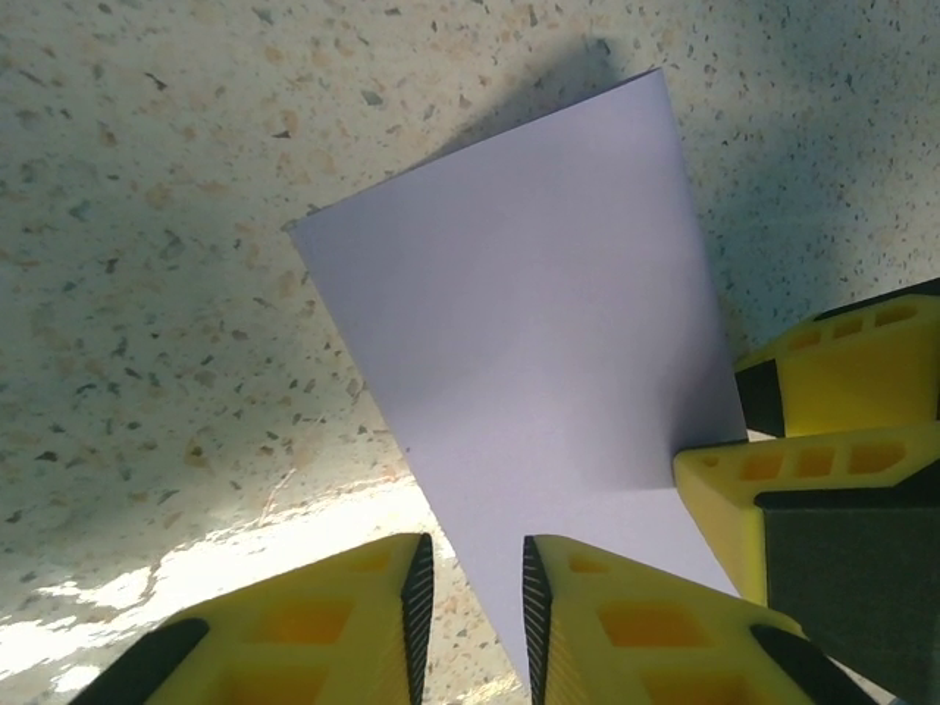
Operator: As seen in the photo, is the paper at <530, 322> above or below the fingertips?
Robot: above
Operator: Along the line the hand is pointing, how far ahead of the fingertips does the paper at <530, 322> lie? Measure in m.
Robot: 0.060 m
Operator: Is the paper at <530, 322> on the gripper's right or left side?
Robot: right
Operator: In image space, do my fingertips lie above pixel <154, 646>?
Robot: yes
